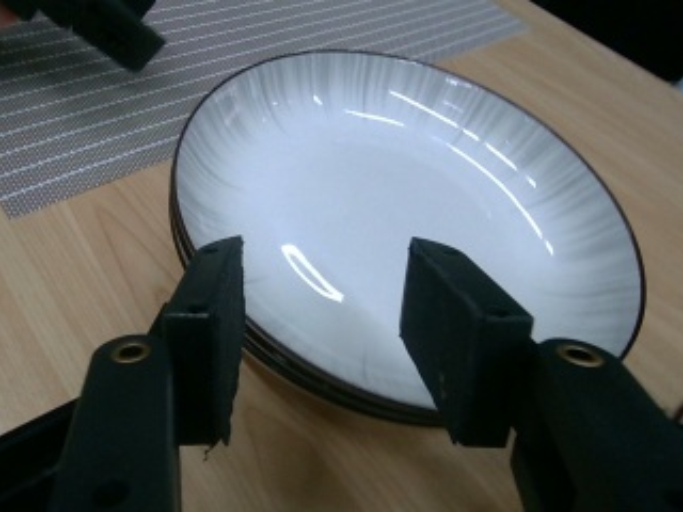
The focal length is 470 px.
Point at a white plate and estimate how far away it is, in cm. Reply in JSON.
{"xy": [351, 152], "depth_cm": 23.8}
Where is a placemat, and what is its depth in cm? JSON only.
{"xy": [67, 122], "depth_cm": 23.2}
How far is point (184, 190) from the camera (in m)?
0.172
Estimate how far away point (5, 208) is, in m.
0.196
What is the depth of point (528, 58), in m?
0.378
